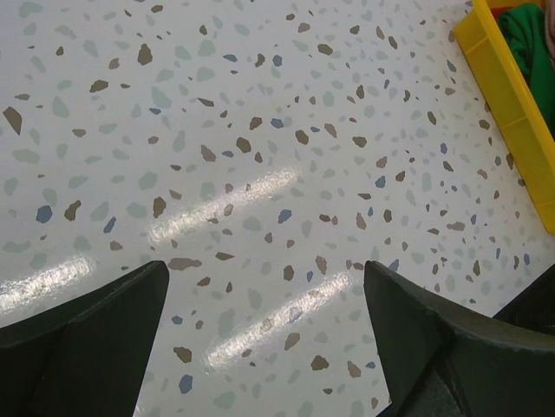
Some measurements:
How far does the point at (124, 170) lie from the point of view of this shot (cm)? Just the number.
32.1

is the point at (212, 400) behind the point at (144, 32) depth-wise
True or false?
False.

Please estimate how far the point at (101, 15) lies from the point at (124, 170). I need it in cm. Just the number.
16.8

